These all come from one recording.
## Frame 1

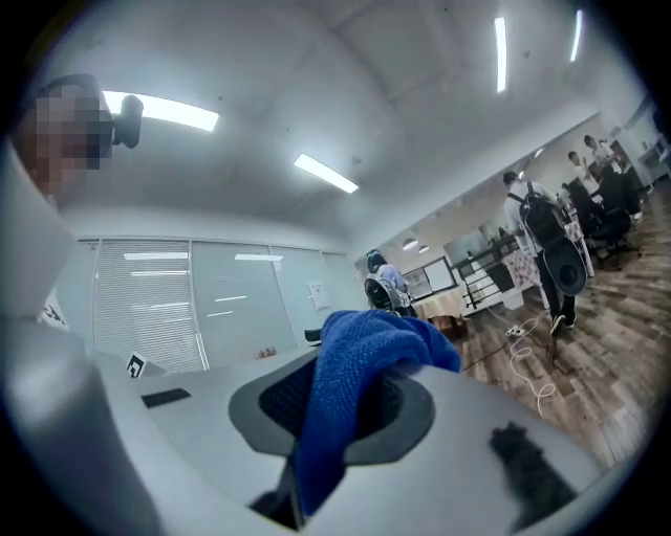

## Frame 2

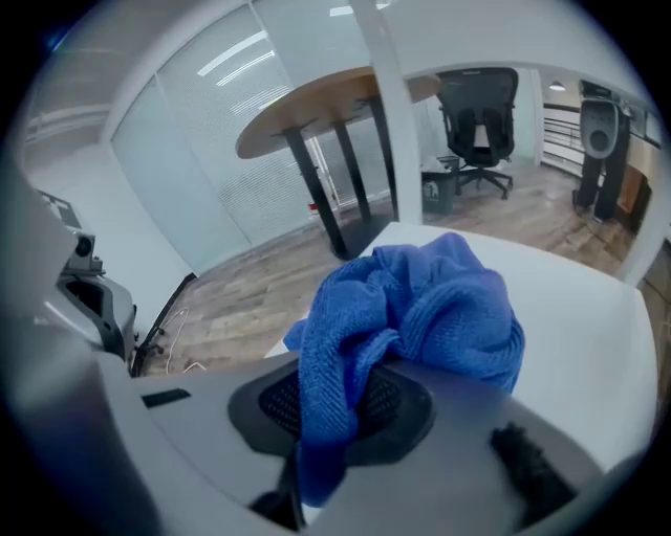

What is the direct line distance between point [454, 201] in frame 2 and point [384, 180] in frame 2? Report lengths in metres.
0.69 m
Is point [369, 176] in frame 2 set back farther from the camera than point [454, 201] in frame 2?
yes
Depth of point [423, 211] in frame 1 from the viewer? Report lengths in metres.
2.78 m
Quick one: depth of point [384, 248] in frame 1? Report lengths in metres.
3.52 m
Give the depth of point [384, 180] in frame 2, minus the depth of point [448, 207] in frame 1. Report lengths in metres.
-1.23 m
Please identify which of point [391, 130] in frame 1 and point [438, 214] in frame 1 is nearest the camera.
point [391, 130] in frame 1
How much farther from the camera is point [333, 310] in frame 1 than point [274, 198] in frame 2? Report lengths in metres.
1.28 m
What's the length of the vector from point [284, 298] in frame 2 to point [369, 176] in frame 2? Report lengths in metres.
1.32 m
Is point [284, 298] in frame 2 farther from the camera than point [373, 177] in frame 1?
no
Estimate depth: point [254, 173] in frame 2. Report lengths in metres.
1.22 m
